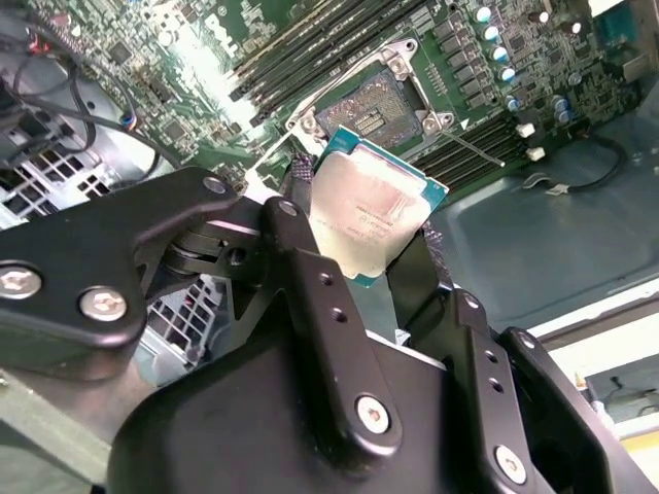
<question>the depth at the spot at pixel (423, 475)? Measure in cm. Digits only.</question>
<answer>6.5</answer>
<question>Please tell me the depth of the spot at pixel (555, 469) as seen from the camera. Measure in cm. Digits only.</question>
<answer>8.7</answer>
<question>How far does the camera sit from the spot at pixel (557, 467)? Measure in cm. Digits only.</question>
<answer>8.7</answer>
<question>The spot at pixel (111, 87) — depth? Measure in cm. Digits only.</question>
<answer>28.1</answer>
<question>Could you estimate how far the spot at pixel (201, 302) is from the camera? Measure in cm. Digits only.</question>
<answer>36.6</answer>
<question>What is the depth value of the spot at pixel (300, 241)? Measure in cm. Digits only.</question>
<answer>10.0</answer>
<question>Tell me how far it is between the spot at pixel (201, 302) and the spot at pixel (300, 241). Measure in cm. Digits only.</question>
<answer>29.2</answer>
